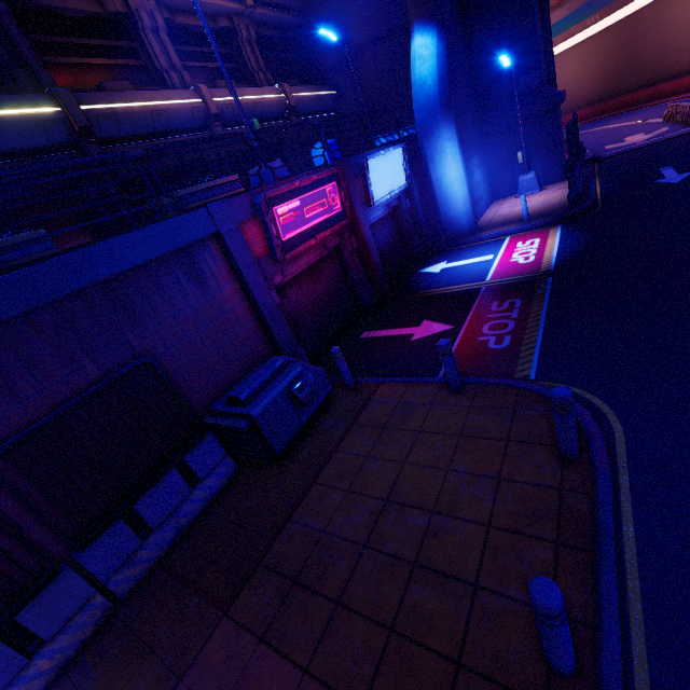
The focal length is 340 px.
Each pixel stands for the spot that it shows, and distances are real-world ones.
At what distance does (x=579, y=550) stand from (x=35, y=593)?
664cm

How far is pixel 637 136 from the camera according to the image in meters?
21.7

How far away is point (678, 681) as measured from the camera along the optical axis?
2729mm

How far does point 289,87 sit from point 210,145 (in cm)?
565

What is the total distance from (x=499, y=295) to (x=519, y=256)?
9.99ft

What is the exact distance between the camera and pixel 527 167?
18.3 metres

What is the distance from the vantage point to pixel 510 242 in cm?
1326

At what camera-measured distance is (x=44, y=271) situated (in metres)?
4.90

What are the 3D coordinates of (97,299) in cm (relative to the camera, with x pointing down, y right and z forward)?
(-75, -405, 564)

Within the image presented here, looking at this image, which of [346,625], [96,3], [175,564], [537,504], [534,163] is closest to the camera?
[346,625]

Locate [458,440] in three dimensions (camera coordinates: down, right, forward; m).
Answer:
(1.50, 1.79, 5.43)

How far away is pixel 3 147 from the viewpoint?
8.63 meters

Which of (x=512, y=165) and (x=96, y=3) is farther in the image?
(x=512, y=165)

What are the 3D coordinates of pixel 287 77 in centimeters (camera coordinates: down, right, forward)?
(-1431, -308, 1842)

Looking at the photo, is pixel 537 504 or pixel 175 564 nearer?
pixel 537 504

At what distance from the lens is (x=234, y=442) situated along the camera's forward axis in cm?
646

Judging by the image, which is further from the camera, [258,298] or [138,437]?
[258,298]

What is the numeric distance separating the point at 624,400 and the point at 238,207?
7981mm

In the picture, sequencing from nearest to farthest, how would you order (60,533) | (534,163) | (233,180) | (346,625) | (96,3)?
(346,625) < (60,533) < (233,180) < (96,3) < (534,163)

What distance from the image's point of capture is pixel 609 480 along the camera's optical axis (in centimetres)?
406

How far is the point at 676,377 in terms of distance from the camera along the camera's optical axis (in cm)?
518

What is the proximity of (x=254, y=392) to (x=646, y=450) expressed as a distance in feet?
19.7

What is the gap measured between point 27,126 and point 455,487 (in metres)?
12.9
